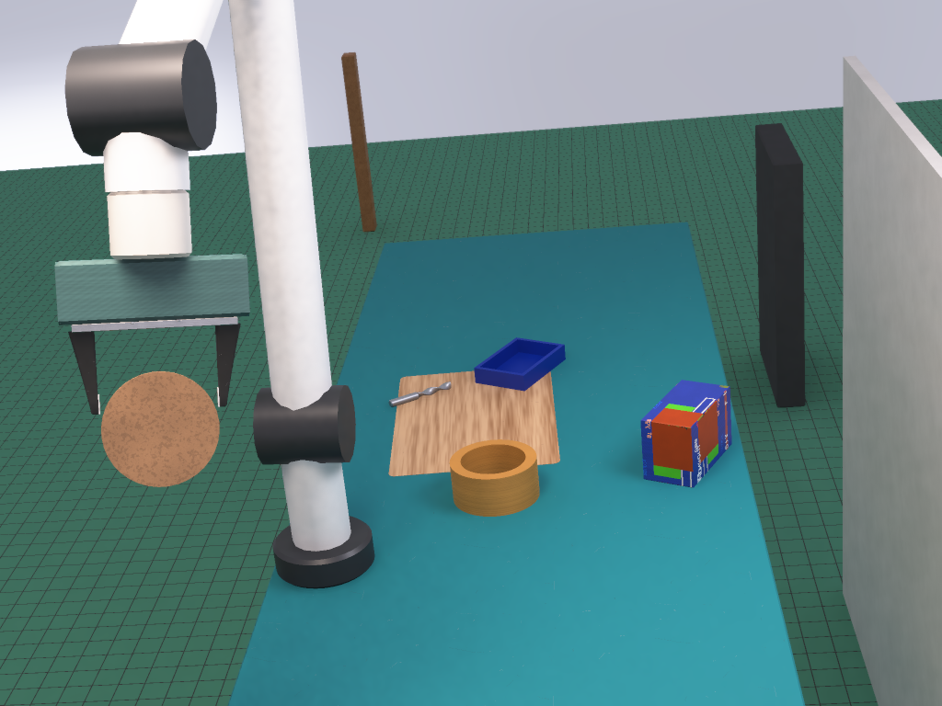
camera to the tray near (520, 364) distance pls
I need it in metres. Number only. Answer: 2.13
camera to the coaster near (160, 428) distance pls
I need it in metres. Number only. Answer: 1.18
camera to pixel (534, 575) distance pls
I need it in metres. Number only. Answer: 1.61
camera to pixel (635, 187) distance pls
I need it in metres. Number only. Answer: 5.54
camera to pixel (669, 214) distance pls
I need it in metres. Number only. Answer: 5.20
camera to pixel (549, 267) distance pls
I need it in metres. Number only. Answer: 2.50
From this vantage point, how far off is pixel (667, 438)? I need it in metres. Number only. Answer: 1.75
